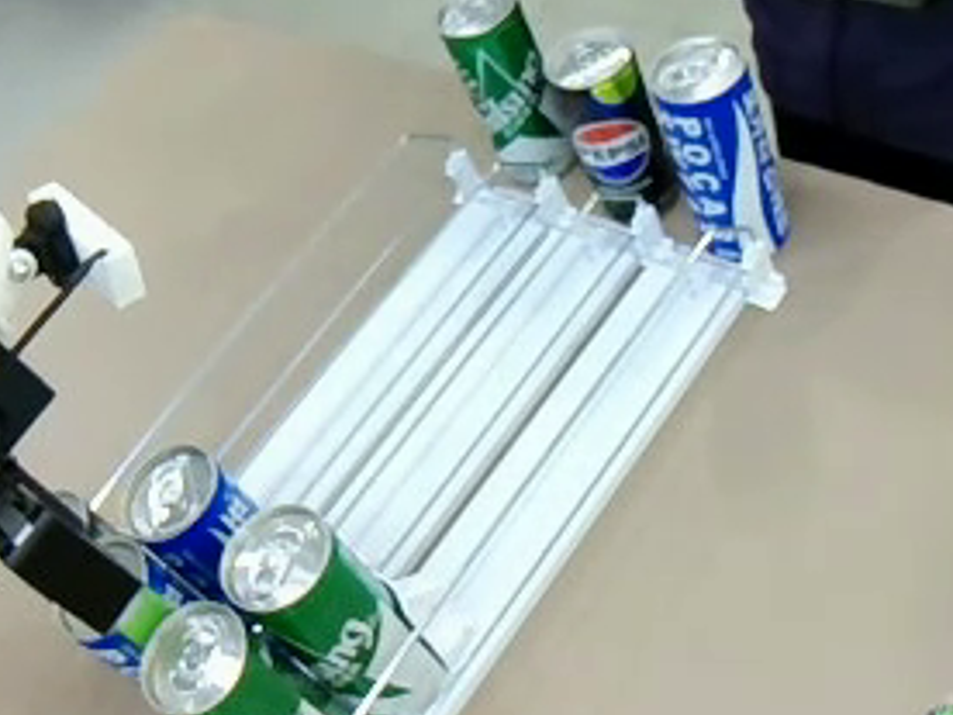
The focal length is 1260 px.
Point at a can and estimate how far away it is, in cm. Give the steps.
Location: (699, 84)
Edge pixels: (674, 160), (763, 135)
Size in pixels = sqrt((763 - 674)^2 + (160 - 135)^2) = 92 px
True size: about 4.9 cm
Depth = focal length * true size / size in pixels = 1260 * 4.9 / 92 = 67.1 cm
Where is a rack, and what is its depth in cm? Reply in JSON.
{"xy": [492, 354], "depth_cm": 77.8}
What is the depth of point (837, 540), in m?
0.608
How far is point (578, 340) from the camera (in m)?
0.754
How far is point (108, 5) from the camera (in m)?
2.776
